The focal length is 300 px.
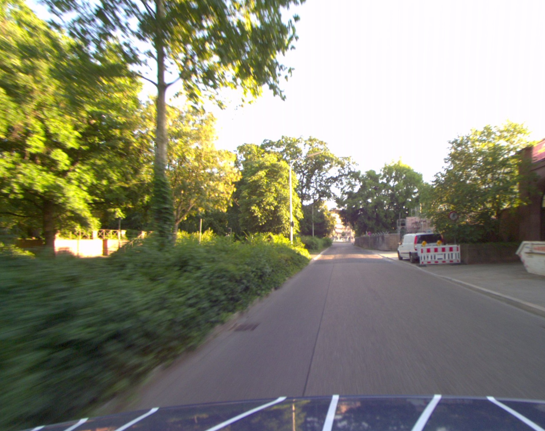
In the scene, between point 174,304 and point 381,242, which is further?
point 381,242

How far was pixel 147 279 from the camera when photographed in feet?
20.6

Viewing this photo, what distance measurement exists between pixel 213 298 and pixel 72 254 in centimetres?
2641

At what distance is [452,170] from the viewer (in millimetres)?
17360

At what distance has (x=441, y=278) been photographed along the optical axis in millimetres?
11587

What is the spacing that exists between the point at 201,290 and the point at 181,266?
1.16 m

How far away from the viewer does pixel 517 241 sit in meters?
14.5

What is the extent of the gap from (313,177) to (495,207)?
38980mm

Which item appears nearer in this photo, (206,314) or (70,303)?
(70,303)

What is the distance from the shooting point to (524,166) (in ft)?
40.9

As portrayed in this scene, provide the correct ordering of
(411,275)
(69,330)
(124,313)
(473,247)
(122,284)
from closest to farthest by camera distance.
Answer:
1. (69,330)
2. (124,313)
3. (122,284)
4. (411,275)
5. (473,247)

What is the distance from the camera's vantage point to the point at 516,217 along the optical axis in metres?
13.9

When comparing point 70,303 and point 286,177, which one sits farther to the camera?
point 286,177

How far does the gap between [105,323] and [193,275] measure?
3.48 meters

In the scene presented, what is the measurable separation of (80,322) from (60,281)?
3.80 feet

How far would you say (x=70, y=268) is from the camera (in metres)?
5.90

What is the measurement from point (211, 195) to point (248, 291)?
14920mm

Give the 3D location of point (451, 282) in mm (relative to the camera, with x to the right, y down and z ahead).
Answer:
(6820, 2511, 10150)

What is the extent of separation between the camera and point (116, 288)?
16.3 ft

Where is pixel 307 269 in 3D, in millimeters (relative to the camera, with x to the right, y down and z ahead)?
(2167, 3113, 17151)

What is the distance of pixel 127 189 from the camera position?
21243 millimetres

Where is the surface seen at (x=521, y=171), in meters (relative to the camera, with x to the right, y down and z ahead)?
(13.59, -2.51, 14.29)

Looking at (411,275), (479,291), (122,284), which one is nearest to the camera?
(122,284)
